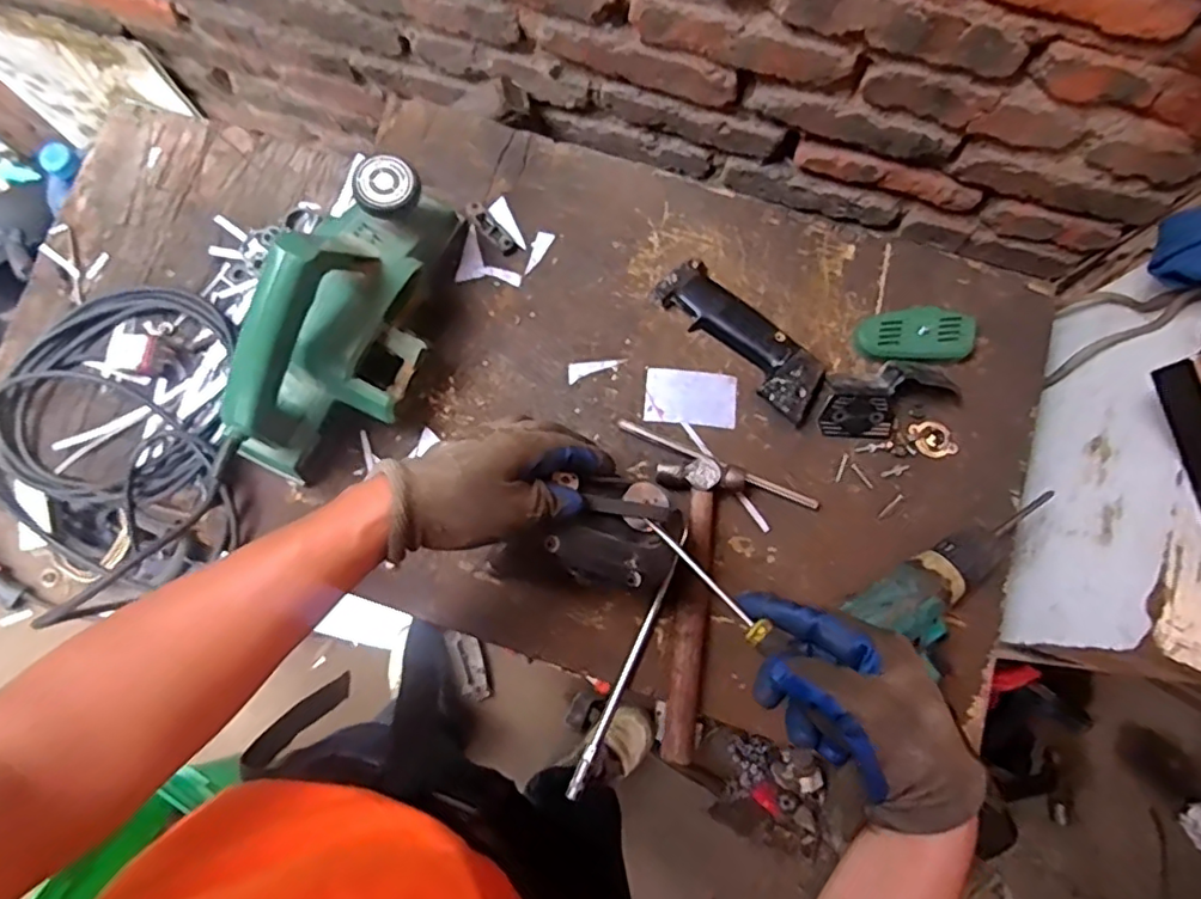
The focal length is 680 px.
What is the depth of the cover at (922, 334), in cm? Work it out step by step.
Endpoints: (852, 334), (977, 334)
Physical size ≈ 11.4 cm
Apparent size = 977 − 852 = 125 px
Distance from the camera = focal length × physical size ÷ apparent size = 680 × 11.4 ÷ 125 = 62.0 cm
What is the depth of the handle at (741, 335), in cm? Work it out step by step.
Endpoints: (668, 273), (815, 401)
Physical size ≈ 17.8 cm
Apparent size = √((815 − 668)² + (401 − 273)²) = 195 px
Distance from the camera = focal length × physical size ÷ apparent size = 680 × 17.8 ÷ 195 = 62.1 cm
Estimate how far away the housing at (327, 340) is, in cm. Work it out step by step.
Endpoints: (398, 157), (283, 478)
Physical size ≈ 27.7 cm
Apparent size = √((398 − 283)² + (478 − 157)²) = 341 px
Distance from the camera = focal length × physical size ÷ apparent size = 680 × 27.7 ÷ 341 = 55.2 cm
